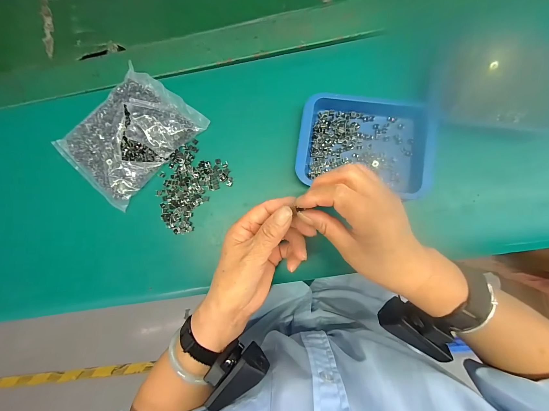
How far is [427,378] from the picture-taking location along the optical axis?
0.700ft

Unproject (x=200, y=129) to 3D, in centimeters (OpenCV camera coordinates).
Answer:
(-10.0, -10.3, 32.0)

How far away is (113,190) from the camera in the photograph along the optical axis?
30.9cm

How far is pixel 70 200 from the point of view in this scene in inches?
38.92

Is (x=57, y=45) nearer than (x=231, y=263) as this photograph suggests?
No

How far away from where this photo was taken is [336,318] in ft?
1.179

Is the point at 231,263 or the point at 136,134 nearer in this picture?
the point at 231,263

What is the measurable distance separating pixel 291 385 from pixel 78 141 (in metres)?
0.383

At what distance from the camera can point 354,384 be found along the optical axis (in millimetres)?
209

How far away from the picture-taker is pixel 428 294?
204 mm

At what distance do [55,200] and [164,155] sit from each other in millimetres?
974

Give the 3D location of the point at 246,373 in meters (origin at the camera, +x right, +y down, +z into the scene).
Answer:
(-0.026, 0.156, 0.218)

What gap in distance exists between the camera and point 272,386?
0.734ft

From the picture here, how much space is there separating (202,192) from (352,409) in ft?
0.889

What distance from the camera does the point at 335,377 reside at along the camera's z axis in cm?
21.5

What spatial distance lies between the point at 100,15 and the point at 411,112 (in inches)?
18.58

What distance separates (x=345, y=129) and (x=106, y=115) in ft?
1.021

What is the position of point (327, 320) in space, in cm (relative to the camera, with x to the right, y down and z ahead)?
(8.2, 17.7, 36.6)

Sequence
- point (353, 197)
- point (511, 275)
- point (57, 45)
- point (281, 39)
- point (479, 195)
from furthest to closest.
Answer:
1. point (511, 275)
2. point (57, 45)
3. point (281, 39)
4. point (479, 195)
5. point (353, 197)

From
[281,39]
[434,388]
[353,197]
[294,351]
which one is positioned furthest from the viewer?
[281,39]

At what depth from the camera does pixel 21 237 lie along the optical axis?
31.77 inches

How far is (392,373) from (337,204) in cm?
17.1

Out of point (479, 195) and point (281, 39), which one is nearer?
point (479, 195)
